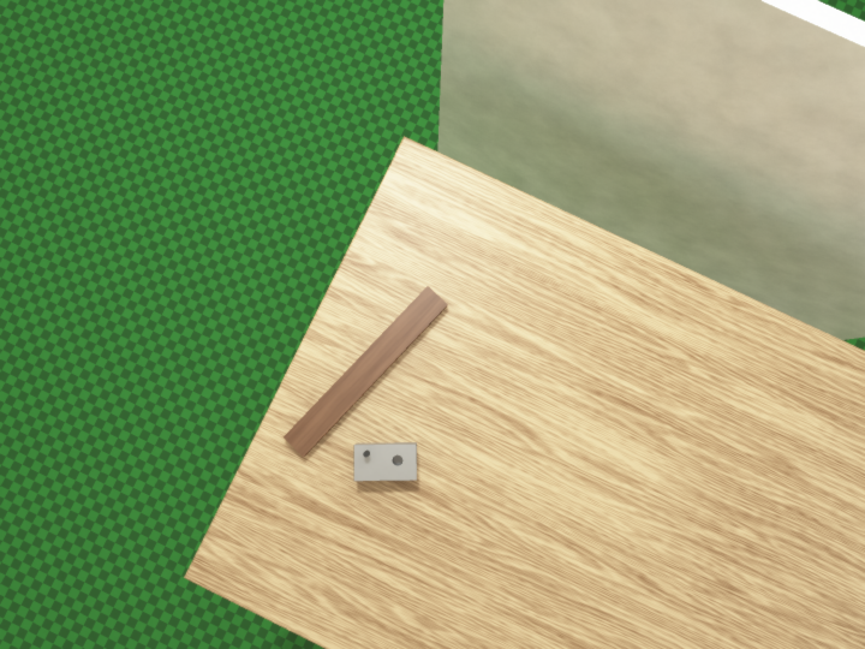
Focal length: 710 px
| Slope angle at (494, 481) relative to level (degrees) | 0 |
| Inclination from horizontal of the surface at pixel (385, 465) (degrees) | 0 |
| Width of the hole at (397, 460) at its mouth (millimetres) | 12 |
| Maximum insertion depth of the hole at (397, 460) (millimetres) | 21 |
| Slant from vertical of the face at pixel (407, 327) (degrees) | 90 |
